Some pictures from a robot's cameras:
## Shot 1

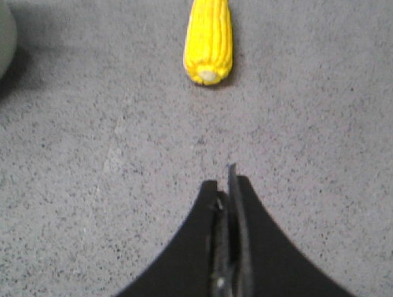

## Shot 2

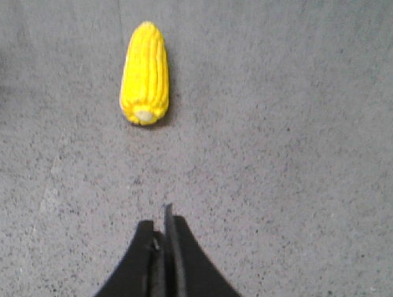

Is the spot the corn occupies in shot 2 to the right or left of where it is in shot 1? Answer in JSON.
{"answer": "left"}

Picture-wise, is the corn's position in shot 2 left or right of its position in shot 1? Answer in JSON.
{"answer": "left"}

